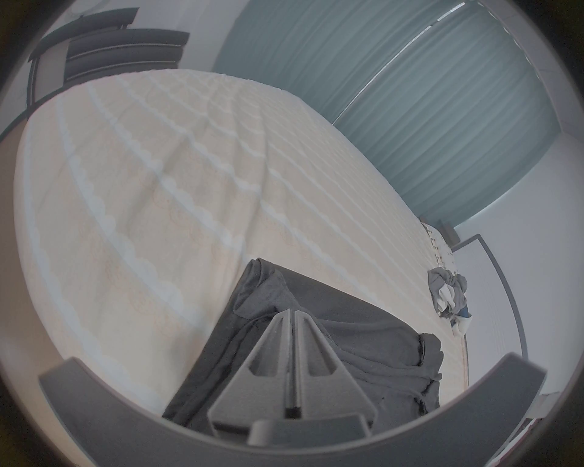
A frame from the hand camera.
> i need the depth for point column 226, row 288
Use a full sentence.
The distance between the lens and point column 226, row 288 is 12.8 centimetres.
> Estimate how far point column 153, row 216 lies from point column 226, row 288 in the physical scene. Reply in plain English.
Straight-line distance, point column 226, row 288 to point column 153, row 216: 9.7 centimetres.
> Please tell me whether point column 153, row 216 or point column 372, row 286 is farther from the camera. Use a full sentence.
Depth comparison of point column 153, row 216 and point column 372, row 286: the farther is point column 372, row 286.
